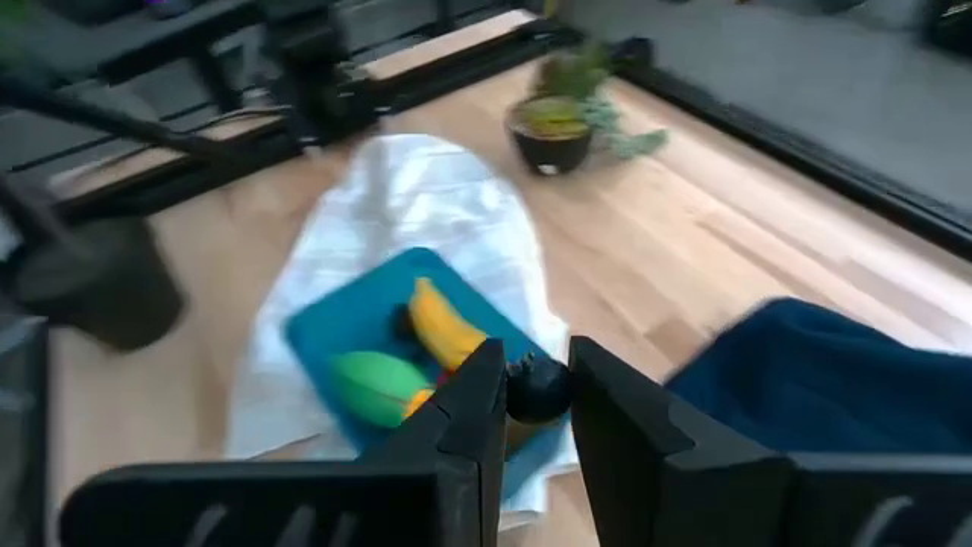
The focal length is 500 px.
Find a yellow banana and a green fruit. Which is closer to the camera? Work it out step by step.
Yellow banana: pixel (450, 336), depth ~ 36.7 cm
Green fruit: pixel (380, 380), depth ~ 33.3 cm
Depths: 33.3 < 36.7
Closer to the camera: green fruit
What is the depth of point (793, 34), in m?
2.623
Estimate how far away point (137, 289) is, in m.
0.419
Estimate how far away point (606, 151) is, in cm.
58.9
